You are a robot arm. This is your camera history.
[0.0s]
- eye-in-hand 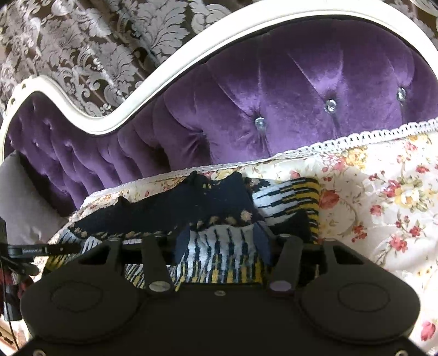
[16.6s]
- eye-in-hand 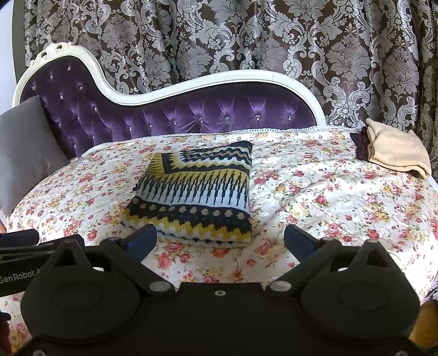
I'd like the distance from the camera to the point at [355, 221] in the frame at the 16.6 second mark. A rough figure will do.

around 26 cm

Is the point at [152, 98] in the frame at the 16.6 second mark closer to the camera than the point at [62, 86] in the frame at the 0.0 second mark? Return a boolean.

false

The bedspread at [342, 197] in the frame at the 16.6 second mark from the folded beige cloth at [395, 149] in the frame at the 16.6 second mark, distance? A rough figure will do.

around 23 cm

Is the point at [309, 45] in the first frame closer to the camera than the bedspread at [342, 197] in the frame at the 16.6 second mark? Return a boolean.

true

